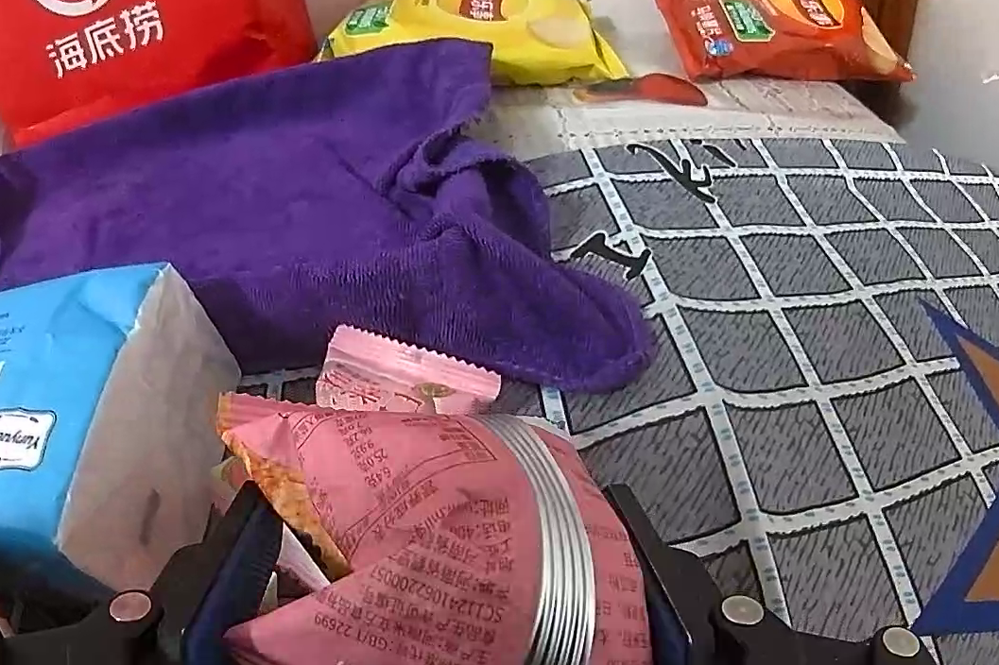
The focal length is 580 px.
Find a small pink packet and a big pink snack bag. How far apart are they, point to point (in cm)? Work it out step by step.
Small pink packet: pixel (412, 377), depth: about 15.8 cm
Big pink snack bag: pixel (455, 599), depth: about 7.2 cm
Difference in the image plane: about 2.7 cm
Depth difference = 15.8 - 7.2 = 8.6 cm
Total distance = sqrt(difference in the image plane^2 + depth difference^2) = sqrt(2.7^2 + 8.6^2) = 9.0 cm
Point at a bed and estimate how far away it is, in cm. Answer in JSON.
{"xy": [852, 287], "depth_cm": 17.4}
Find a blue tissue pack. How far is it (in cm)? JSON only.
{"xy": [10, 400], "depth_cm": 11.3}
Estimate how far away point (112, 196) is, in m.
0.301
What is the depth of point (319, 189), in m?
0.256
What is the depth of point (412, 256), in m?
0.159
